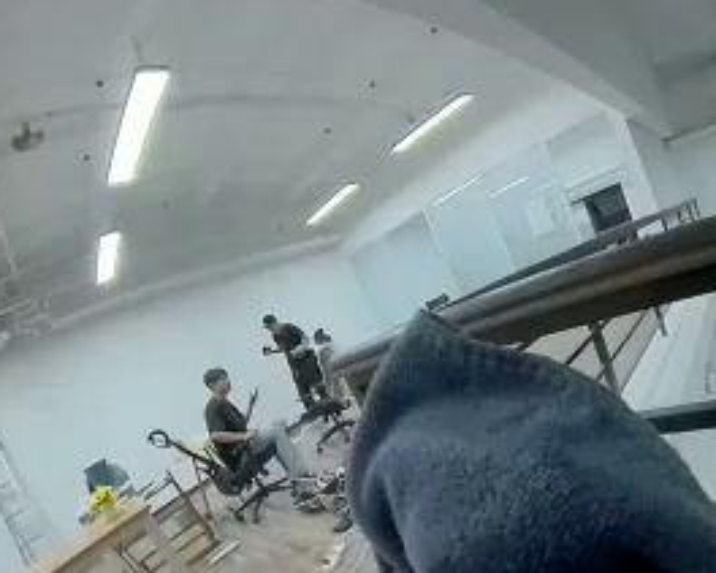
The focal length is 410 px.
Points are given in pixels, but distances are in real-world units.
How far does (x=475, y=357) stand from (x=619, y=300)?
474 mm

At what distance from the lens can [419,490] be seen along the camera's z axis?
0.092 meters

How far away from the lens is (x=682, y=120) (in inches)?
221.63

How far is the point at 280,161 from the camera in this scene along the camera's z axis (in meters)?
6.495

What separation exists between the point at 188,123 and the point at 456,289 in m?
4.409

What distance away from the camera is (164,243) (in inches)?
267.84

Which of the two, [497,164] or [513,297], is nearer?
[513,297]

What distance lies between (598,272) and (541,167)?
552.8 centimetres

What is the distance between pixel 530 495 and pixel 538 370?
0.105 ft

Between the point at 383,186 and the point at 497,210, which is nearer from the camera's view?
the point at 497,210

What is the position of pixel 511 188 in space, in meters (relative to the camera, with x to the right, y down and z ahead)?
(2.111, -1.477, 5.694)

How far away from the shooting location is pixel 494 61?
5.254 metres

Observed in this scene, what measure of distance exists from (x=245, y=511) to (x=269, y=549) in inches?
46.79

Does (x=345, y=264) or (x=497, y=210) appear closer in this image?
(x=497, y=210)

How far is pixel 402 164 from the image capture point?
7186mm

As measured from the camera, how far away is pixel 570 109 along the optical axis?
492.7cm

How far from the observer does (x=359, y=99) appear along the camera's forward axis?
5.612 m

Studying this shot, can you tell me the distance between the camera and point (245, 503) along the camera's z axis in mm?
3626

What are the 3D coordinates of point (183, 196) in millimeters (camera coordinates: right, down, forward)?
(-2552, -1313, 6280)

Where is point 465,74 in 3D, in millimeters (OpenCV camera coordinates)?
(1312, -3014, 5544)

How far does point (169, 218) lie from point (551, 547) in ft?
24.385

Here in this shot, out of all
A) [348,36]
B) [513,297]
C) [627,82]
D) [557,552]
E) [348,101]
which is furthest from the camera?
[348,101]

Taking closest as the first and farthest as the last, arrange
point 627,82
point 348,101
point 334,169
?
1. point 627,82
2. point 348,101
3. point 334,169
